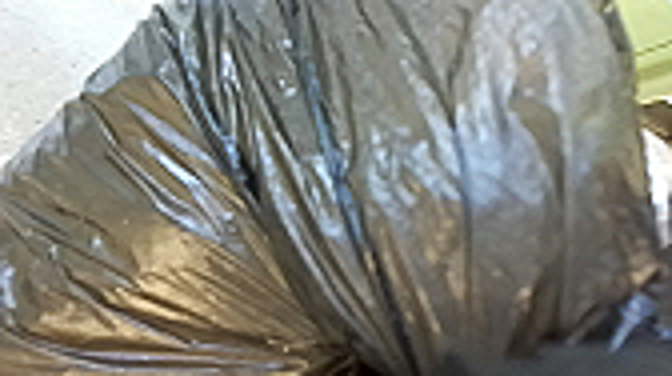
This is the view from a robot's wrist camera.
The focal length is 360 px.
From where this photo was taken, how far away is pixel 334,310? about 12.1 centimeters
Calculate the distance from pixel 334,310 to pixel 298,42. about 9.5 centimeters
In this picture, how far from the camera is pixel 298,42? about 13.1 centimeters
Give an estimate of the distance between pixel 270,302 and pixel 282,122. about 6.4 centimeters
Is pixel 242,246 less than 8 centimeters out from the lens? no
